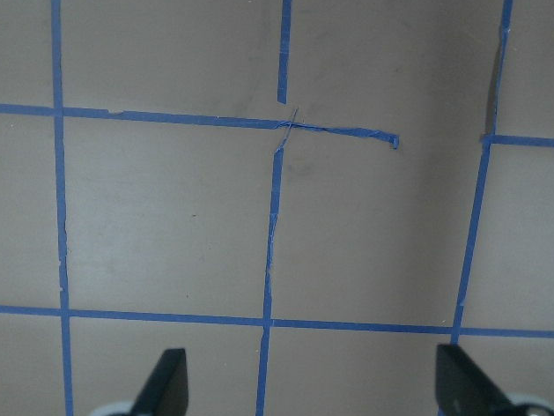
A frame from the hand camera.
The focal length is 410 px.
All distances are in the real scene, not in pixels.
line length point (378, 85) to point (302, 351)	33.1 centimeters
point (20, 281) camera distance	48.7 centimeters
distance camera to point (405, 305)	50.5 centimeters
